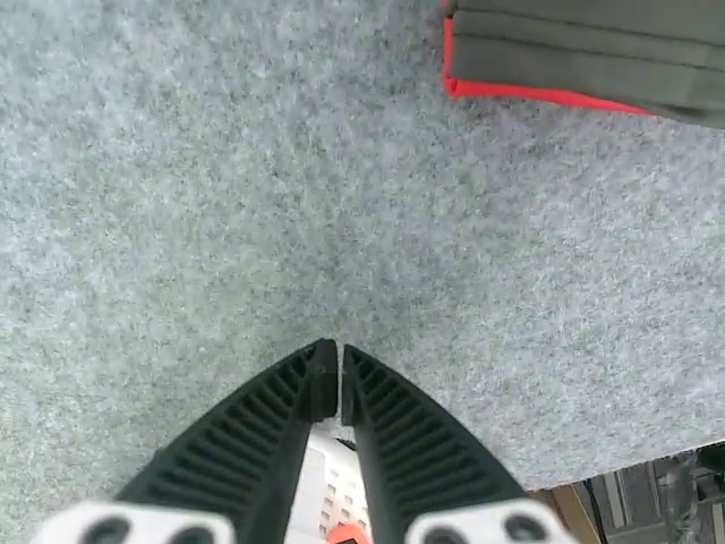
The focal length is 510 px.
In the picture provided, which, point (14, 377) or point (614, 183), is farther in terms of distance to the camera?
point (14, 377)

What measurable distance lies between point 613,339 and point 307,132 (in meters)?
0.162

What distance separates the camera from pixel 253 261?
8.57 inches

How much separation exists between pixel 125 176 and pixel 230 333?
0.078 metres

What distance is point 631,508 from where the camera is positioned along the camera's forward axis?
121.5cm

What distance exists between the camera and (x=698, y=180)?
0.675ft

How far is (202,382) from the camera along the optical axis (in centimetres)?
23.8

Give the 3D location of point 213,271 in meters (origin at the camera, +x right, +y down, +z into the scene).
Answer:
(-0.069, -0.001, 0.220)

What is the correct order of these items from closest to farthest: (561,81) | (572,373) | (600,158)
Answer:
(561,81)
(600,158)
(572,373)

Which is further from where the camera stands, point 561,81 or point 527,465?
point 527,465

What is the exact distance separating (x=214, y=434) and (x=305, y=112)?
0.447 feet

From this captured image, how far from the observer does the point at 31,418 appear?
0.821ft

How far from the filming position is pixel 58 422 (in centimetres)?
25.1

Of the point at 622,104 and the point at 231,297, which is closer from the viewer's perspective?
the point at 622,104

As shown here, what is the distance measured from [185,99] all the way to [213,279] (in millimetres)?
74

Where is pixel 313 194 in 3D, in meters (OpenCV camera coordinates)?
(-0.025, -0.032, 0.208)

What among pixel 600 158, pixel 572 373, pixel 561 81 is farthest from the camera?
pixel 572 373

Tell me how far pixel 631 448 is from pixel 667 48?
0.188 metres

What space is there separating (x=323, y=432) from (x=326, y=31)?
0.174m

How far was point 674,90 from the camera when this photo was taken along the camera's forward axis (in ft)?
0.525

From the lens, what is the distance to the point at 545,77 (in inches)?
5.97

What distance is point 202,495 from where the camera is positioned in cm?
8.1

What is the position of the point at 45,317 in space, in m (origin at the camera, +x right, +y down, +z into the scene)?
(-0.147, 0.020, 0.230)
